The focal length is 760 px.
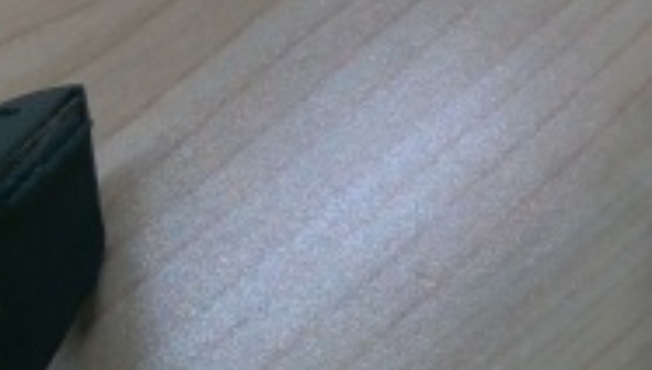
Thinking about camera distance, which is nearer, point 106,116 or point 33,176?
point 33,176

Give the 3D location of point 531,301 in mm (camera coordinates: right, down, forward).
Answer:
(28, 16, 102)

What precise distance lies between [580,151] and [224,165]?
52 millimetres

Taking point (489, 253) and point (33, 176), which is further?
point (489, 253)

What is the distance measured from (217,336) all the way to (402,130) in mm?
39

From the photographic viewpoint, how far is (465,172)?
109 millimetres

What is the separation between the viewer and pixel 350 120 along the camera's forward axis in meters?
0.112

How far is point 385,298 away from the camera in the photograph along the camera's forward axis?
0.102 metres

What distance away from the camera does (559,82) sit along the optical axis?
0.374ft

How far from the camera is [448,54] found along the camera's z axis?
0.116m

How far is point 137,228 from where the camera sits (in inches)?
4.19

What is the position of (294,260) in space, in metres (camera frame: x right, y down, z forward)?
(-0.004, 0.010, 0.105)

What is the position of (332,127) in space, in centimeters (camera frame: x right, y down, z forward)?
(0.1, -0.9, 11.2)

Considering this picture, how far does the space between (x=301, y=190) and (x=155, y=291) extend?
0.079 feet

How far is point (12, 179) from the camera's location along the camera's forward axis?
66 mm

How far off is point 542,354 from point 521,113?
0.115 feet

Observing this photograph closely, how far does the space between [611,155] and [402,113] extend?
0.031 m

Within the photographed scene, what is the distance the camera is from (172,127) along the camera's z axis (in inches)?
4.40

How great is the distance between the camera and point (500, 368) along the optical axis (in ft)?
0.325

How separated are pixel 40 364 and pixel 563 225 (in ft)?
0.229
